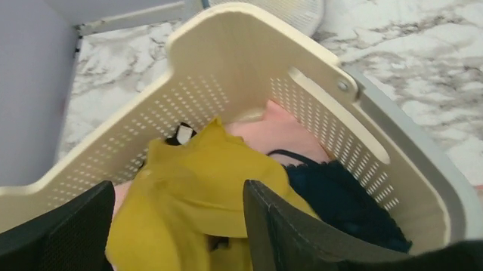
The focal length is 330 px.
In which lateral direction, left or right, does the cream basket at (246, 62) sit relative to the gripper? right
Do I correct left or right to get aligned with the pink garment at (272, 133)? right
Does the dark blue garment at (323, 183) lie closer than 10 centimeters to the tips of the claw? No
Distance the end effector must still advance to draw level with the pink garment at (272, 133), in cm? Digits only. 16.7
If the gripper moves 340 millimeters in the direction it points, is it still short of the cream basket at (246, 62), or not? No
